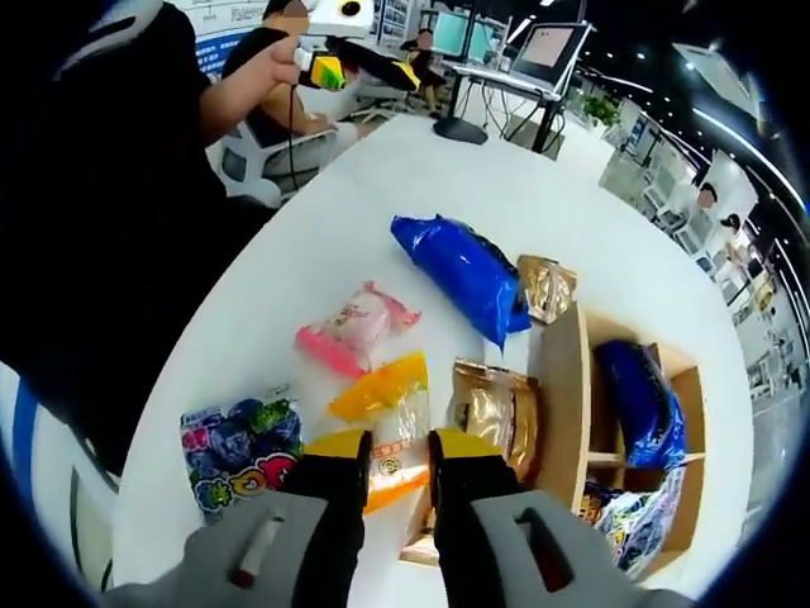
How wide is the blue packet at (x=462, y=262) where the fingers would close on it? Tell me briefly. In reality, the blue packet at (x=462, y=262) is 1.8 inches wide.
Is the blue packet at (x=462, y=262) or the brownish packet at (x=547, y=281) the nearer one? Answer in a sentence. Comparing the blue packet at (x=462, y=262) with the brownish packet at (x=547, y=281), the nearer to the camera is the blue packet.
